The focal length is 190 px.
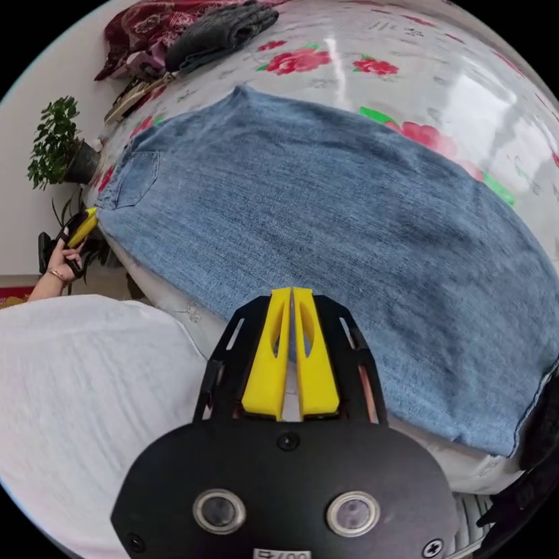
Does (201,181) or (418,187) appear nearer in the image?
(418,187)

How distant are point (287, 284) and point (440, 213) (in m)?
0.18

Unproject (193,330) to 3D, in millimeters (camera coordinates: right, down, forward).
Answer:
(-129, 74, 256)

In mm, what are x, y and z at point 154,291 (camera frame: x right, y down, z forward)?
(-220, 17, 292)

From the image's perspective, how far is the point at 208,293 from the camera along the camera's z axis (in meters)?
0.24

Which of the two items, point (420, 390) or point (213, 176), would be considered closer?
point (420, 390)

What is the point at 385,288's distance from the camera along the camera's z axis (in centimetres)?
17.4

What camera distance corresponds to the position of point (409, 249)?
0.16m

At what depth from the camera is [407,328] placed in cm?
16.3

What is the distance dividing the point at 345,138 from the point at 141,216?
0.36 meters

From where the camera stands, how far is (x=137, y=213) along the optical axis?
305 millimetres

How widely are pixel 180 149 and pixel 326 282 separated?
354mm

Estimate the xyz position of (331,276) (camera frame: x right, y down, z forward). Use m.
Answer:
(0.055, -0.004, 0.196)

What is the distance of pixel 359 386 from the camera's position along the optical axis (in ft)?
0.19

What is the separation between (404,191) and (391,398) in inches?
8.66

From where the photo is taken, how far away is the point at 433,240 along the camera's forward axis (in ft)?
0.49

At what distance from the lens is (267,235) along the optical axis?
22.3 cm

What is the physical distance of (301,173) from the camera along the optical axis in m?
0.21

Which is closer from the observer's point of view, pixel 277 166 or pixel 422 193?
pixel 422 193

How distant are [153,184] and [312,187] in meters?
0.31

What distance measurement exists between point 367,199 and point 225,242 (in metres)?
0.18
